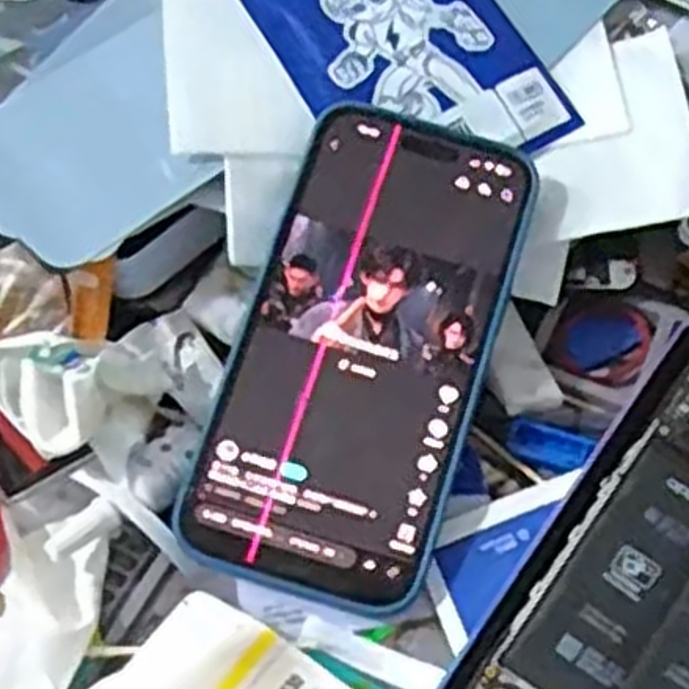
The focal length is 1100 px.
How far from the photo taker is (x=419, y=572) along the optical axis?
34.6 cm

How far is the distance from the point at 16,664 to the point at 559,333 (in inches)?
8.35

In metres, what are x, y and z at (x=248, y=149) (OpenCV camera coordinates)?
(-0.033, -0.068, 0.387)

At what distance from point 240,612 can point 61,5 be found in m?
0.245

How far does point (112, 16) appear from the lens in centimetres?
42.5

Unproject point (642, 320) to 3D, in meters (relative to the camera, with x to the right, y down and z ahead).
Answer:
(0.112, -0.009, 0.408)

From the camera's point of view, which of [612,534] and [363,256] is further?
[363,256]

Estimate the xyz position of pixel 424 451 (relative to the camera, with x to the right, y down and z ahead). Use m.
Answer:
(0.026, 0.034, 0.354)

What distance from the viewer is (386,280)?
1.215 feet

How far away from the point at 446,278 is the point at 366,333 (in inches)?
1.30

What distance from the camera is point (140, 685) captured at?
1.092 ft

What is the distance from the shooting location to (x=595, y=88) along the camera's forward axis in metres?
0.407

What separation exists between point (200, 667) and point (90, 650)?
1.36 inches

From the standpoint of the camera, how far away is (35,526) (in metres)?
0.366

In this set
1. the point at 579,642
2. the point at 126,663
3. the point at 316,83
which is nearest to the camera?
the point at 579,642

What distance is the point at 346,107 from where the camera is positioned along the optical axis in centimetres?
39.1

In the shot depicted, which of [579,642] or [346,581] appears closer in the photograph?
[579,642]

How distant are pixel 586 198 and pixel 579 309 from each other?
0.145 feet

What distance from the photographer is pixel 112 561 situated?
36.0 cm

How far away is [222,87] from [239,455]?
131mm

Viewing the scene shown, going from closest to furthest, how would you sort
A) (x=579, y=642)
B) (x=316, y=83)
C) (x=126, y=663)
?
(x=579, y=642) → (x=126, y=663) → (x=316, y=83)

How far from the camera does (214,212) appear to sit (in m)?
0.404
